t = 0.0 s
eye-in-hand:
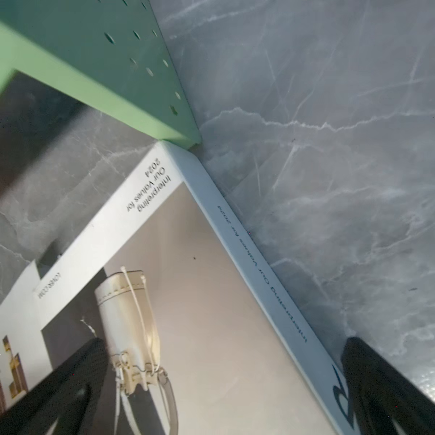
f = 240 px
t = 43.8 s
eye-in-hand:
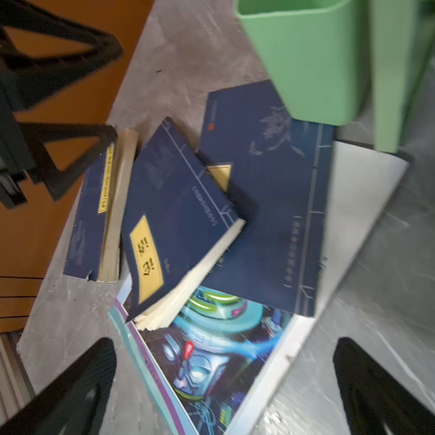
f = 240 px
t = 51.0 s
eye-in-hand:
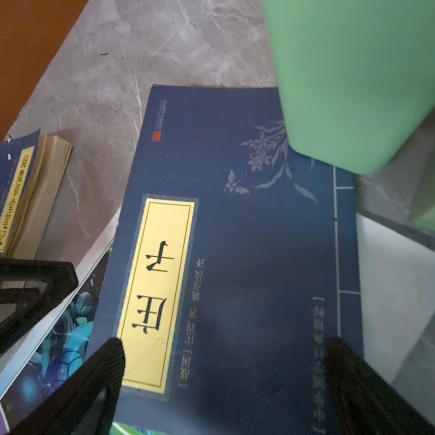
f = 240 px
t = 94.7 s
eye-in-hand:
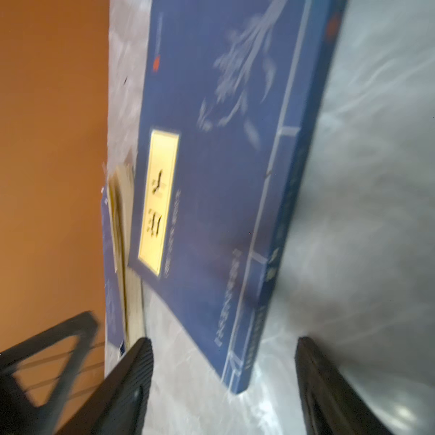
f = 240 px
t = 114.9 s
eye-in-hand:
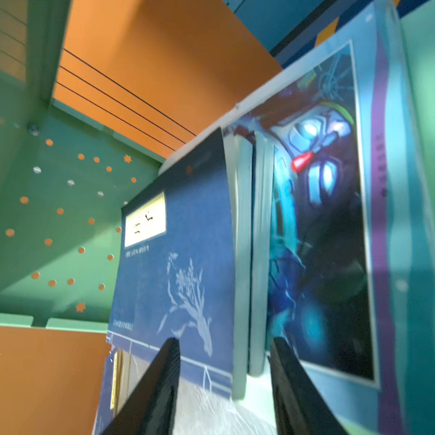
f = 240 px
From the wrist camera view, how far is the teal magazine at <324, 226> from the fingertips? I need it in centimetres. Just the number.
7.1
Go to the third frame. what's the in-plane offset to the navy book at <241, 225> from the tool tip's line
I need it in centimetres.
right 1.2 and up 1.8
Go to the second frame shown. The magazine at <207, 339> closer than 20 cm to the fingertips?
yes
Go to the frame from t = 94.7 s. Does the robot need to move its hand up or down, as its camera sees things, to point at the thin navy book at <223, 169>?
up
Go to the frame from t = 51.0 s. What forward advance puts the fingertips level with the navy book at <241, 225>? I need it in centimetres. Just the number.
5.9
